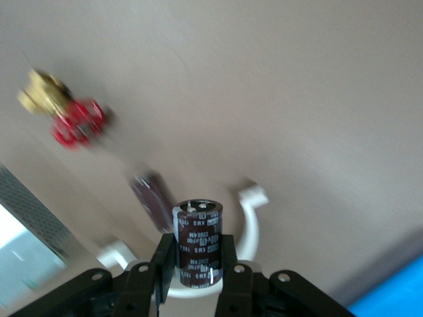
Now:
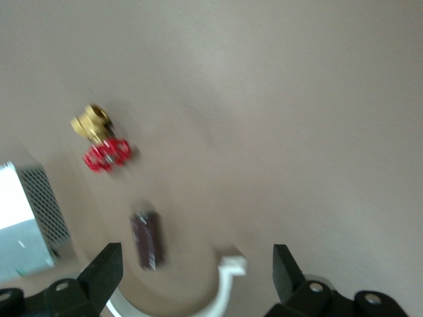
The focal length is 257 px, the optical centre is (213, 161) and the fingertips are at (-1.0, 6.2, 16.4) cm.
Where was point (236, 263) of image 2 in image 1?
[254, 194]
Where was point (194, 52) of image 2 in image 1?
out of view
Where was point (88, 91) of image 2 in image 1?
[22, 55]
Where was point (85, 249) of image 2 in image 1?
[91, 236]
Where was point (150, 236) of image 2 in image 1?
[158, 197]
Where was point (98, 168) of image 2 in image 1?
[73, 144]
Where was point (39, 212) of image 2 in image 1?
[25, 218]
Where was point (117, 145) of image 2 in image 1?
[86, 110]
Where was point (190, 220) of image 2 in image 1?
[194, 167]
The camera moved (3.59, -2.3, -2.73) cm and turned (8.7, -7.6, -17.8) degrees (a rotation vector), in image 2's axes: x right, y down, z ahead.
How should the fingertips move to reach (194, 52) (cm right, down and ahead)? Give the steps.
Match in image 1: out of view, so can't triangulate
Depth by eye ≈ 28.7 cm
Right of the camera = (x - centre x) × depth / focal length = (194 - 213) × 28.7 / 257 = -2.1 cm
Down from the camera = (y - centre y) × depth / focal length = (52 - 161) × 28.7 / 257 = -12.2 cm
Offset = (right, down, depth) - fingertips = (-2.1, -12.2, 28.7) - (-1.0, 6.2, 16.4) = (-1.1, -18.4, 12.3) cm
Between the fingers? no
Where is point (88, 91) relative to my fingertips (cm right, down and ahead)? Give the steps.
Match in image 1: (22, 55)
Lens distortion: small
Without the rotation = (22, 55) rotated by (-8.7, 7.6, 17.8) degrees = (109, 63)
Disparity in y = 63 - 91 = -28 px
Pixels from centre = 63 - 161 = -98 px
Depth = (focal length × move down - pixels from centre × move ahead) / disparity = (257 × (-2.3) - (-98) × (-2.73)) / (-28) = (-591.1 - 267.54) / (-28) = -858.64 / (-28) = 30.7 cm
Right of the camera ≈ -15.1 cm
Down from the camera ≈ -8.4 cm
Offset = (right, down, depth) - fingertips = (-15.1, -8.4, 30.7) - (-1.0, 6.2, 16.4) = (-14.1, -14.6, 14.3) cm
Between the fingers? no
